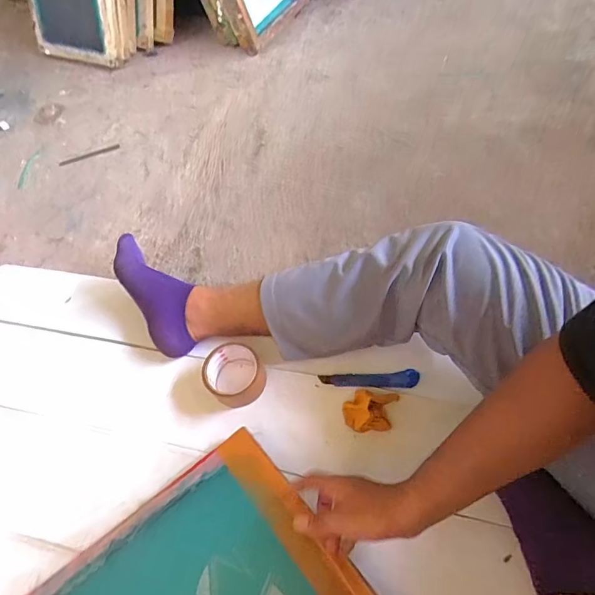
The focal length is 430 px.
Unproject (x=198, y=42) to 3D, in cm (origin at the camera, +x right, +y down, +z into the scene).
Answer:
(-30.0, -77.2, 131.6)

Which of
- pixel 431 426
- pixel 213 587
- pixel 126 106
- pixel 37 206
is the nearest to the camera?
pixel 213 587

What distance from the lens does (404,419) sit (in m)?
0.63

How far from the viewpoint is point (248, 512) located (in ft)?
1.80

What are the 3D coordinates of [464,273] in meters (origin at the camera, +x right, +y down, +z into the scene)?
(0.204, -0.030, 0.533)

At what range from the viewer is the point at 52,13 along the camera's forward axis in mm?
1239

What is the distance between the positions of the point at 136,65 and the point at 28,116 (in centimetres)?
34.2

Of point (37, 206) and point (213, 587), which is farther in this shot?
point (37, 206)

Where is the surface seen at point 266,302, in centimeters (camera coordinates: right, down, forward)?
(-4.7, 0.8, 65.9)

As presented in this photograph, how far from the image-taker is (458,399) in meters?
0.64

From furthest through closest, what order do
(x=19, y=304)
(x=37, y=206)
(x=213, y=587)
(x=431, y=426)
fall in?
1. (x=37, y=206)
2. (x=19, y=304)
3. (x=431, y=426)
4. (x=213, y=587)

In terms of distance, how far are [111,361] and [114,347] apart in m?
0.03

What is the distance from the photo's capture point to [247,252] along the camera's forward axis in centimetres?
85.2

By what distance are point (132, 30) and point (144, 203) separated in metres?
0.67

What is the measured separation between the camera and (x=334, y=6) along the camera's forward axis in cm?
138.8

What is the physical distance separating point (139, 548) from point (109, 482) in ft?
0.41

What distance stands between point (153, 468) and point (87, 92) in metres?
1.10

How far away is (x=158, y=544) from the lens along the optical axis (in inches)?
21.13

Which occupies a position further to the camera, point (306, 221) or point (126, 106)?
point (126, 106)

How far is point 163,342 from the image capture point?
712mm

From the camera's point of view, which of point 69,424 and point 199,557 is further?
point 69,424

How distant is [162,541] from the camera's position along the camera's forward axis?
538 millimetres

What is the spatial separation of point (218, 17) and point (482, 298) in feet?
3.88
